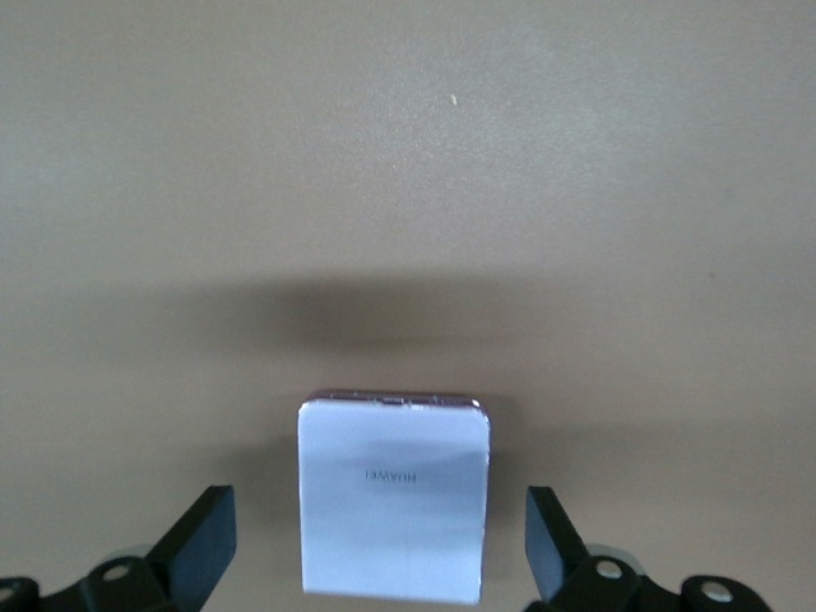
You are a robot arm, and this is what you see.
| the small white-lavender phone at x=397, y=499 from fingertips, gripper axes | right 0 centimetres, down 1 centimetre, forward 3 centimetres |
